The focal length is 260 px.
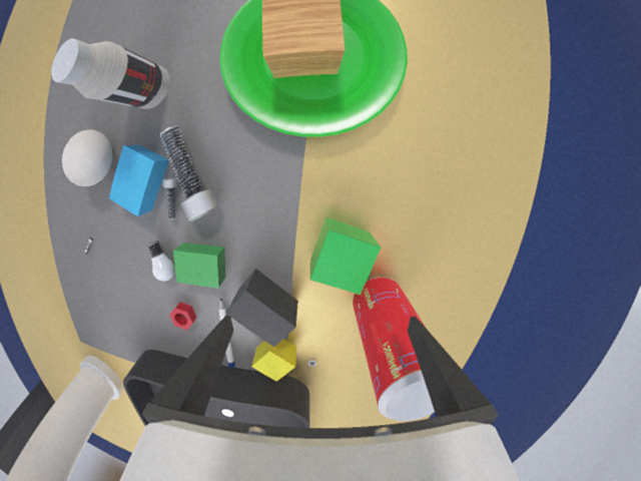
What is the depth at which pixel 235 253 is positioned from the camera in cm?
24.2

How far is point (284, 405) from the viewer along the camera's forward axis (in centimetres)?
24.8

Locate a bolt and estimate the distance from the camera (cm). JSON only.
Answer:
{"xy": [187, 175], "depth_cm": 19.6}

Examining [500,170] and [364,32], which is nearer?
[364,32]

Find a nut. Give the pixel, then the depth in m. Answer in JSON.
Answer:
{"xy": [311, 360], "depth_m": 0.281}

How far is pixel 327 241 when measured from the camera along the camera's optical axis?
196mm

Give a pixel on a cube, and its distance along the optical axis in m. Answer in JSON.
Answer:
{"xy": [344, 257], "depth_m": 0.200}

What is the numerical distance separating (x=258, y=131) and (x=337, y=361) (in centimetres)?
26.0

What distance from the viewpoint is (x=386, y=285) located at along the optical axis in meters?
0.234

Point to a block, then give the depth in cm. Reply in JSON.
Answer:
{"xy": [275, 359], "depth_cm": 24.3}

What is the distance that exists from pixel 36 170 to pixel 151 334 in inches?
11.34

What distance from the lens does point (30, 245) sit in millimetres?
230

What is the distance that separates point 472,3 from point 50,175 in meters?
0.541

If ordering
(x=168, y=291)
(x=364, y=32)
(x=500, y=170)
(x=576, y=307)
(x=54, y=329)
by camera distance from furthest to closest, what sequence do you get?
(x=576, y=307) > (x=54, y=329) > (x=168, y=291) > (x=500, y=170) > (x=364, y=32)

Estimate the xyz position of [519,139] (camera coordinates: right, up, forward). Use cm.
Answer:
(21.5, 10.9, 21.2)

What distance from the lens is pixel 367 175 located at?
0.224 m

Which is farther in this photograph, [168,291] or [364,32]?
[168,291]

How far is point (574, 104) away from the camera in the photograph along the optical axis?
0.968 m

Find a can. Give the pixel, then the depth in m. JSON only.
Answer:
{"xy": [391, 350], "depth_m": 0.156}

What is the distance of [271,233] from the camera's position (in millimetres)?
237

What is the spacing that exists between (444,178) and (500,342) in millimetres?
1897

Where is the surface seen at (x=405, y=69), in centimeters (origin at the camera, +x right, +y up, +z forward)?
(6.9, 14.0, 17.6)
